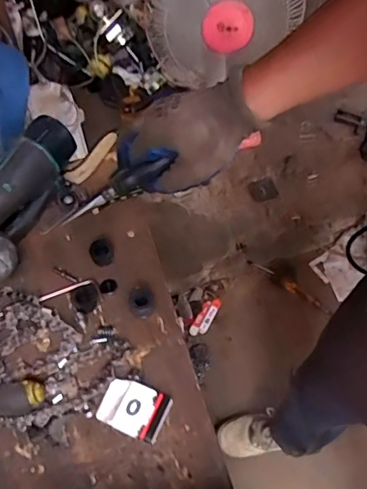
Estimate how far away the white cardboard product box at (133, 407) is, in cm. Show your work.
Opposite edges: (104, 394), (163, 424)
True span ≈ 6.5 cm
Span in the image = sqrt((163 - 104)^2 + (424 - 394)^2) = 66 px
Focal length ≈ 500 px
Depth = focal length * true span / span in the image = 500 * 6.5 / 66 = 49.2 cm
